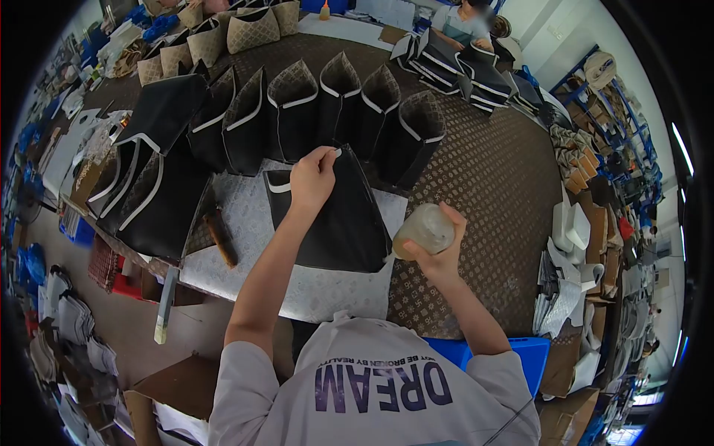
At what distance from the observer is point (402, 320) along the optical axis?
645mm

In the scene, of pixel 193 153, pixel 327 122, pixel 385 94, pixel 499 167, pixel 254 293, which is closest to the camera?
pixel 254 293

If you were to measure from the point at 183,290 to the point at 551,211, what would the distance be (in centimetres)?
213.1

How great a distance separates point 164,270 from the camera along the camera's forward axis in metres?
0.566

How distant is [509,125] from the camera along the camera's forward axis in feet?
3.499

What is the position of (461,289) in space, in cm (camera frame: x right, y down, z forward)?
(18.4, 9.9, 34.6)

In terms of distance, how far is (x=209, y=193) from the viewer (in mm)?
645

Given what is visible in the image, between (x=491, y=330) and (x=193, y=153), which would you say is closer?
(x=491, y=330)

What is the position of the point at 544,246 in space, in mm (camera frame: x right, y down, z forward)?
(979, 82, 855)

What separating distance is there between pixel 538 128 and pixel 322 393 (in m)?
2.048

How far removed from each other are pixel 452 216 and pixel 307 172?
0.752ft

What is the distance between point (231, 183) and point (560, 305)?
1440 millimetres

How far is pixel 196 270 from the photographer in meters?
0.583

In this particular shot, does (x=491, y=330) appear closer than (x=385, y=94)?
Yes

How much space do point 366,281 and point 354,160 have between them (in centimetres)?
38.1

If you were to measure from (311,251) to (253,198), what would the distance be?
1.199ft

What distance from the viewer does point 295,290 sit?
0.619 metres

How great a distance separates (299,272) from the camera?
2.072 feet

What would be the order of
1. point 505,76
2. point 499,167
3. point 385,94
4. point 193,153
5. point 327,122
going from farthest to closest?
point 505,76
point 499,167
point 385,94
point 327,122
point 193,153

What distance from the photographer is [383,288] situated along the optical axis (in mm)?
661

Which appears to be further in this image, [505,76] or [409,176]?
[505,76]

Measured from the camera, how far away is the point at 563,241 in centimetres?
81.1

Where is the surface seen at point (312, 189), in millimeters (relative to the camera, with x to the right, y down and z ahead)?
(-60, -62, 341)
